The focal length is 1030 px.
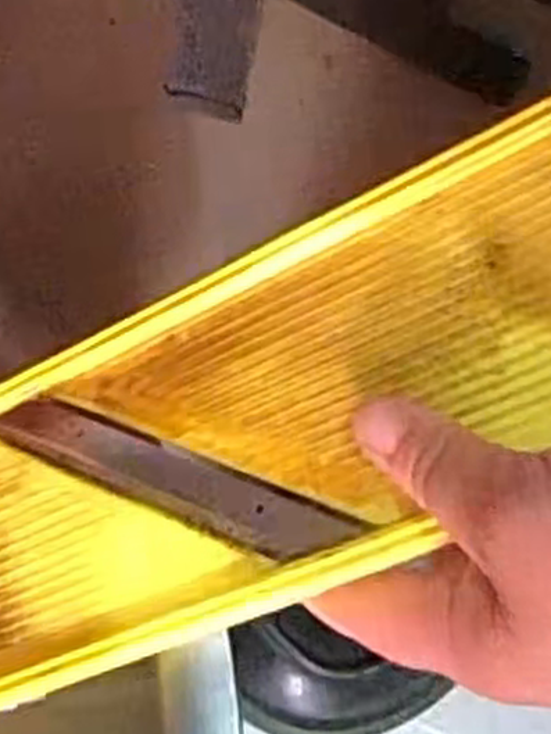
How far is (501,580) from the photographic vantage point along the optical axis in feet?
0.817

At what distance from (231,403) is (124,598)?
6.8 centimetres

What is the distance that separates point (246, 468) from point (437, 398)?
63 millimetres

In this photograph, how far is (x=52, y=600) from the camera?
0.343 m

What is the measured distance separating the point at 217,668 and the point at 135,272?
0.323 metres

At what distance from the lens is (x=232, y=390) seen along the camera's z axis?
1.059ft

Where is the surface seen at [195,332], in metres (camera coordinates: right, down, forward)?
(-0.026, -0.011, 0.330)

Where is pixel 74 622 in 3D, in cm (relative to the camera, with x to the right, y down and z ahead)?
(-6.4, 7.9, 33.8)

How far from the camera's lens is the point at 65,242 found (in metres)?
0.624

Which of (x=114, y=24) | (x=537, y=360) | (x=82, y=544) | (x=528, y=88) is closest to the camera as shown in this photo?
(x=537, y=360)

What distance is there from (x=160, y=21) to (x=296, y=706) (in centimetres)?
39.0

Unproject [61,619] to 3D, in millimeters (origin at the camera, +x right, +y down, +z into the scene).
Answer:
(-68, 79, 340)

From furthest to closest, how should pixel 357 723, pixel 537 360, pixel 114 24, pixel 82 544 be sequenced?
pixel 114 24 → pixel 357 723 → pixel 82 544 → pixel 537 360

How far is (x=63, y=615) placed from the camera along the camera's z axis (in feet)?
1.116

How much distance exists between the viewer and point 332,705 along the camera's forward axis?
17.04 inches

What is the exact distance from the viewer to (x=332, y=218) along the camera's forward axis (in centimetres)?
31.3

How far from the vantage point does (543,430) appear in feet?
0.922

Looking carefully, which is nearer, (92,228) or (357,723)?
(357,723)

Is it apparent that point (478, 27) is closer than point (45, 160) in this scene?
Yes

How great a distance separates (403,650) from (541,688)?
48 mm

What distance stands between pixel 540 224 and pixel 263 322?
0.088 metres

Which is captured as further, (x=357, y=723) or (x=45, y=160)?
(x=45, y=160)

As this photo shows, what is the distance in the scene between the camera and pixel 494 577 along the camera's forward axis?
25.1 cm
